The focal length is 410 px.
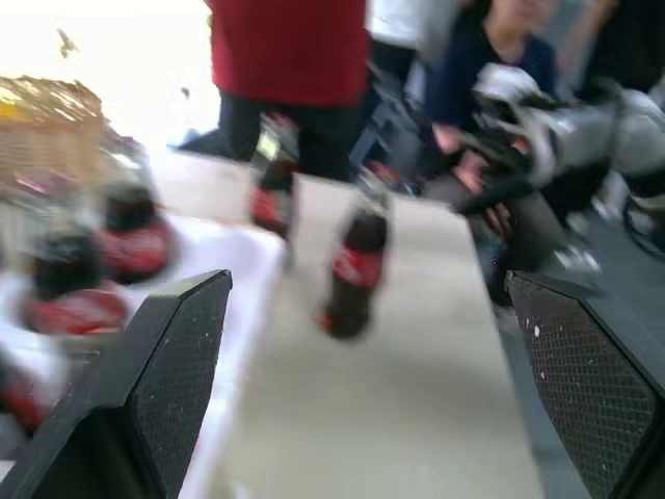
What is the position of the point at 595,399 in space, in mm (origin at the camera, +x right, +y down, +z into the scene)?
(45, 26, 70)

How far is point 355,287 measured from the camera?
374mm

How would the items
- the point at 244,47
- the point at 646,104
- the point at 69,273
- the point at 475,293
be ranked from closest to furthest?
1. the point at 69,273
2. the point at 646,104
3. the point at 475,293
4. the point at 244,47

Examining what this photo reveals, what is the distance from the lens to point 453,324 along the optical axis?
0.441 meters

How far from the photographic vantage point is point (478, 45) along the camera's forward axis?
3.247ft

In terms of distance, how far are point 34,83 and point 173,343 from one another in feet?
2.387

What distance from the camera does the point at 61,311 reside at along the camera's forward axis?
0.223 meters

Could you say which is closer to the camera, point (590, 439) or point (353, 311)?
point (590, 439)

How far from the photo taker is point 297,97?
34.52 inches

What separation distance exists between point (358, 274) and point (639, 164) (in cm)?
29.4

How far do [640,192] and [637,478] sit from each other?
0.452m

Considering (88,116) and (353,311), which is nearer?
(353,311)

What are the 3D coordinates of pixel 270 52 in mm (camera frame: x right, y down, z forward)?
(-129, -417, 855)

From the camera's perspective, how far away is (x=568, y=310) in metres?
0.079

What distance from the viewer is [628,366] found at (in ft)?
0.207

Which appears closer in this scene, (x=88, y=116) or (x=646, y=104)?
(x=646, y=104)

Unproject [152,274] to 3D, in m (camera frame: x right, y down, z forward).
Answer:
(-0.119, 0.016, 0.271)

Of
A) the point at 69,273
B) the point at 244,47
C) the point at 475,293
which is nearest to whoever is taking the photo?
the point at 69,273

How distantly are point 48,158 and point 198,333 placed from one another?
0.562 m

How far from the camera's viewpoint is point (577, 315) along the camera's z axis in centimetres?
7.6

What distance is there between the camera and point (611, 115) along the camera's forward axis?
1.243 ft

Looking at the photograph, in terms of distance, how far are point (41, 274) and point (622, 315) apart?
0.864 feet

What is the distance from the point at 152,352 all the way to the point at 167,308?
11 mm
